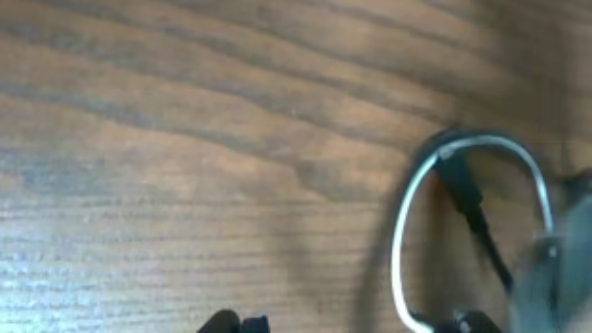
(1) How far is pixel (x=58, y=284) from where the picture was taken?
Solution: ~173mm
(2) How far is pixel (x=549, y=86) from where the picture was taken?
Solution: ~256mm
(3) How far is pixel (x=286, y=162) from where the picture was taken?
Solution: ~200mm
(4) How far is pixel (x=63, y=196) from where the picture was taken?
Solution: ~170mm
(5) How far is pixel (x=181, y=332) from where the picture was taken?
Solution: ~192mm
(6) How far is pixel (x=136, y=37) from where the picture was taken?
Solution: ~172mm
